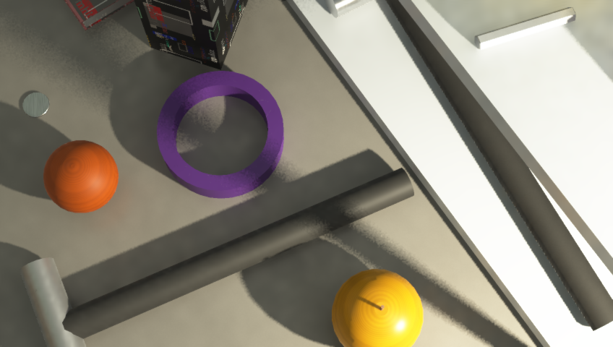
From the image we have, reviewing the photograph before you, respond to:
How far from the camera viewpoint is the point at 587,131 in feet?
1.713

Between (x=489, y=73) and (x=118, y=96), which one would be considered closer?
(x=489, y=73)

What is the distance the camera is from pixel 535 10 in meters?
0.543

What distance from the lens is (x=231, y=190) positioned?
0.713m

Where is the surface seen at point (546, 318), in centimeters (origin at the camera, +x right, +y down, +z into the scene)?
(18.3, 11.0, 69.4)

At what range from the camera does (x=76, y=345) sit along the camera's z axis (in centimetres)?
67.6

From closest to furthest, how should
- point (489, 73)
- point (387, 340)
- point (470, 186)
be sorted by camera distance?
point (489, 73) → point (387, 340) → point (470, 186)

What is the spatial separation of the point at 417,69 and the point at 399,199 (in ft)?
0.371

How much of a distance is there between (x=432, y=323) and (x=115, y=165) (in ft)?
0.901

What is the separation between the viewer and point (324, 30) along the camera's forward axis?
2.490 feet

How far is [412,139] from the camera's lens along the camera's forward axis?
28.85 inches

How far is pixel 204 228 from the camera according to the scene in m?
0.726

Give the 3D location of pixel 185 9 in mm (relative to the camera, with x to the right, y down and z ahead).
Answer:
(-89, -121, 671)

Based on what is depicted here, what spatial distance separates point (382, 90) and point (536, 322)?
22.0 cm

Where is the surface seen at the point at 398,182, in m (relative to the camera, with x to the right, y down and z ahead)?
(0.072, 0.007, 0.713)

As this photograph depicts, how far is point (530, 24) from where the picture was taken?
532mm

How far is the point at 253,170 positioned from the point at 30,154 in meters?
0.185

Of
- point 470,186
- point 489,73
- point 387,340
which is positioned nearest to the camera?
point 489,73

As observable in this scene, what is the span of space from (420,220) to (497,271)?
0.240 feet

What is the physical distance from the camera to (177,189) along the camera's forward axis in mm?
734

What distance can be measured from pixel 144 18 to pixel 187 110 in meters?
0.084

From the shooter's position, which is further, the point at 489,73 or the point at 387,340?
the point at 387,340
